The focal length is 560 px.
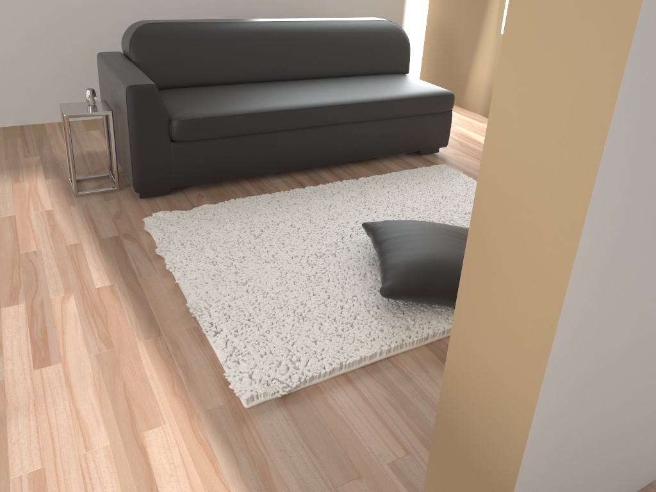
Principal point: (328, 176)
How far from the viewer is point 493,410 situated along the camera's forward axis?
1213 millimetres

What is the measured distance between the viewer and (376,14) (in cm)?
527

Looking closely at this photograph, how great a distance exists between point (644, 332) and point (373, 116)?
2.52 meters

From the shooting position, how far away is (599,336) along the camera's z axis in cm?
113

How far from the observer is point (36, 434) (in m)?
1.65

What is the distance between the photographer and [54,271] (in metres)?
2.42

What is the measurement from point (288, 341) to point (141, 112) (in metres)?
1.50

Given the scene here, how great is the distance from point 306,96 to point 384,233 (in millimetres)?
1304

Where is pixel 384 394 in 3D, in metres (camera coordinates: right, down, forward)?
(0.19, 0.72, 1.87)

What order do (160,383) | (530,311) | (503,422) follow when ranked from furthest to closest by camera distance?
(160,383) → (503,422) → (530,311)

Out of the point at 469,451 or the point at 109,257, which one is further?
the point at 109,257

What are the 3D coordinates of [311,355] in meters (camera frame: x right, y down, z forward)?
(-0.06, 0.63, 1.97)

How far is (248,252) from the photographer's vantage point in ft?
8.52

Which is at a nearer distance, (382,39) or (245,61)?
(245,61)

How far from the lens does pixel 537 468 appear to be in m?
1.21

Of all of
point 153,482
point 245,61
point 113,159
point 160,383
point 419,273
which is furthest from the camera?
point 245,61

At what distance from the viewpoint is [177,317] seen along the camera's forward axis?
2182mm

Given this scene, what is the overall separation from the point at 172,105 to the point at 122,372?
1672mm

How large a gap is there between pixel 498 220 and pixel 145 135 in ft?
7.42

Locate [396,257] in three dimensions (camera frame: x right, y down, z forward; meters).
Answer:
(0.28, 0.33, 2.31)

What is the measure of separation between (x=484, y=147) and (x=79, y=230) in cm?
226

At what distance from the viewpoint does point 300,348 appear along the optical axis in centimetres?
200

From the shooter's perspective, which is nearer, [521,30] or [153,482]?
[521,30]
